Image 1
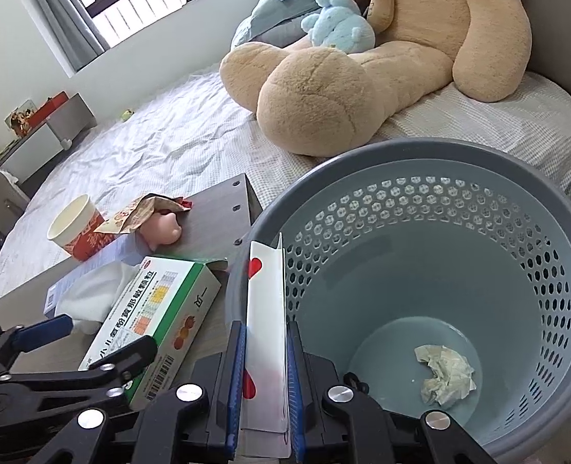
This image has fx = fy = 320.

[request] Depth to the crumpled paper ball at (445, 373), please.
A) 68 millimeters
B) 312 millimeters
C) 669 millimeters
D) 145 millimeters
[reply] B
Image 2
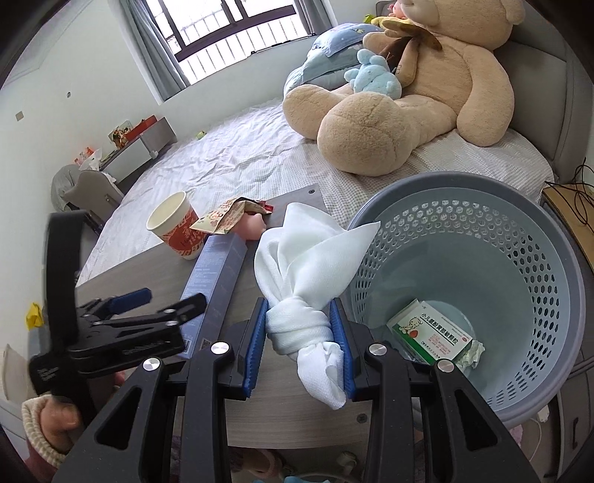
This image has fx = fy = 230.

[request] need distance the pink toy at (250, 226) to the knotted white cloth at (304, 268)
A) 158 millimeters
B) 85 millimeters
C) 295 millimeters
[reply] A
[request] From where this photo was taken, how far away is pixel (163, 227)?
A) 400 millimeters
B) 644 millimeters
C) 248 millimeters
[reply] C
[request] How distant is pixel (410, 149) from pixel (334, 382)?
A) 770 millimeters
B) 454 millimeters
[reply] B
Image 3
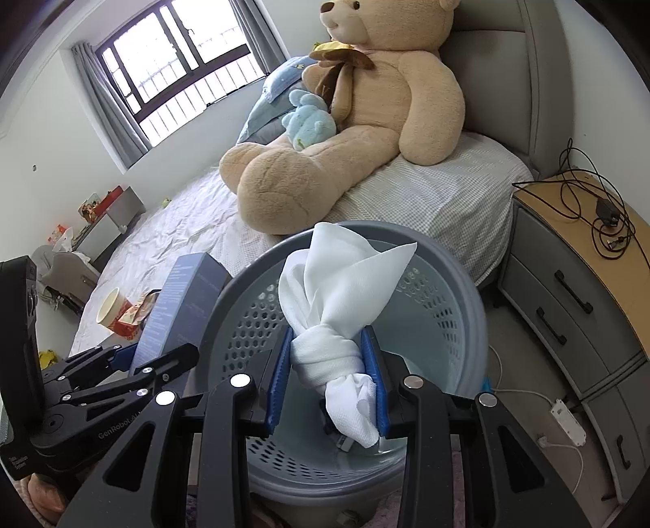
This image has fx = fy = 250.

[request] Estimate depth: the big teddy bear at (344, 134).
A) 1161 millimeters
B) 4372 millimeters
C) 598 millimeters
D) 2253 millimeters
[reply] C
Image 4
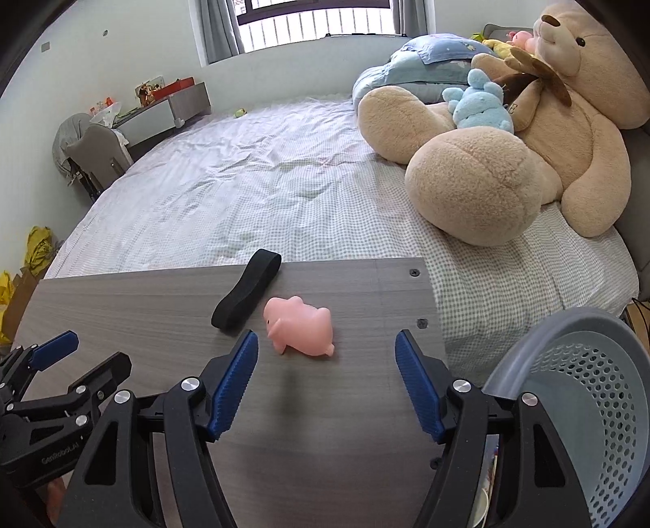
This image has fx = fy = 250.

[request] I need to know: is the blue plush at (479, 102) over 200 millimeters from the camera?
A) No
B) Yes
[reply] B
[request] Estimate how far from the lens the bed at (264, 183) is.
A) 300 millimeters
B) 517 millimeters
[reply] B
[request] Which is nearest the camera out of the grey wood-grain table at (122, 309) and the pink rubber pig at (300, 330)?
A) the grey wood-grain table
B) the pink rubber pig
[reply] B
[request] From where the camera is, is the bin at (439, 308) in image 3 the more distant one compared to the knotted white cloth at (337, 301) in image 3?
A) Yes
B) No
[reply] A
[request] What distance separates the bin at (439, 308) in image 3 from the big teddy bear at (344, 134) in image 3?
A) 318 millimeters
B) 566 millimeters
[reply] B
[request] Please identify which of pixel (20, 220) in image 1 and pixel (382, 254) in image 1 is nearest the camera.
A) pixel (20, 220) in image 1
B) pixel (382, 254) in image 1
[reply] B
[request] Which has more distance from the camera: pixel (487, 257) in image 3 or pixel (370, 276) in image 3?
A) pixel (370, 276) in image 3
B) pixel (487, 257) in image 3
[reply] B
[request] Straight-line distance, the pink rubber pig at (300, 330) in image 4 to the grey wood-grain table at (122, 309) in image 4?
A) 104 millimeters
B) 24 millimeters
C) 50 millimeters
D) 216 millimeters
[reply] D
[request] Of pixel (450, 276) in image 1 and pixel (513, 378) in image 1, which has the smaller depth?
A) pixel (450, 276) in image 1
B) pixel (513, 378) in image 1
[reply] B
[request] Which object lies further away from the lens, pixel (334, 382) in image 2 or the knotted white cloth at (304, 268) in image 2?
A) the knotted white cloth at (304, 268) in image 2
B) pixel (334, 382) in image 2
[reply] A
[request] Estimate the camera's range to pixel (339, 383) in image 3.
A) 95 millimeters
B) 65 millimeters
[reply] A
